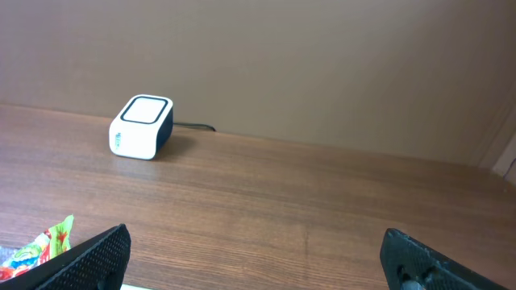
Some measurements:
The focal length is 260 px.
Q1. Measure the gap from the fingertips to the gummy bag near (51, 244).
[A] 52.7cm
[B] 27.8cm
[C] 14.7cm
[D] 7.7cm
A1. [B] 27.8cm

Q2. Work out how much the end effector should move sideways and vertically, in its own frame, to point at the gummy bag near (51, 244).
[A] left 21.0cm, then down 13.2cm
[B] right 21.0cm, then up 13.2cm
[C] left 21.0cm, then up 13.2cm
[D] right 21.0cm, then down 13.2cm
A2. [A] left 21.0cm, then down 13.2cm

